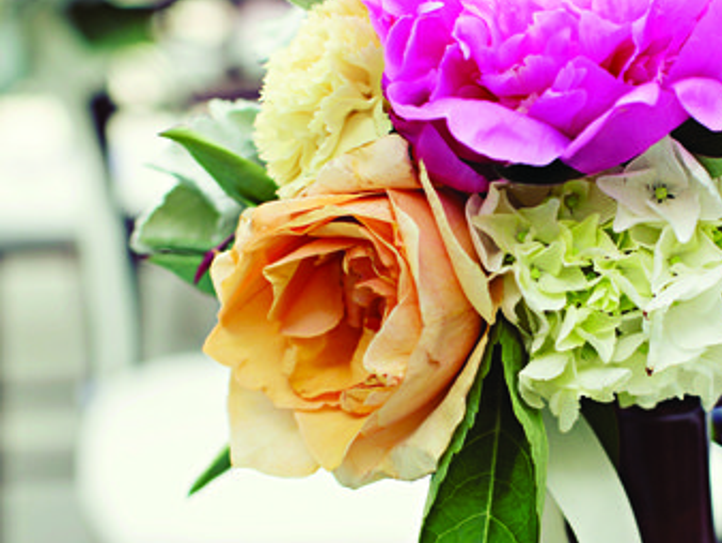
Measured point to point, the large green leaf at column 479, row 537 and the white seat cushion at column 263, row 509 are nineteen inches apart.
Measured point to point, the white ribbon at column 592, row 531 and the peach rose at column 351, row 323 are four inches apart.
Measured point to point, the spot at column 661, row 255 and the spot at column 481, row 526 are four inches apart.
Measured point to point, the spot at column 398, row 199 and the spot at column 573, row 349 are three inches apart.
Of the two, the white seat cushion at column 263, row 509 and the spot at column 573, row 349, the farther is the white seat cushion at column 263, row 509.
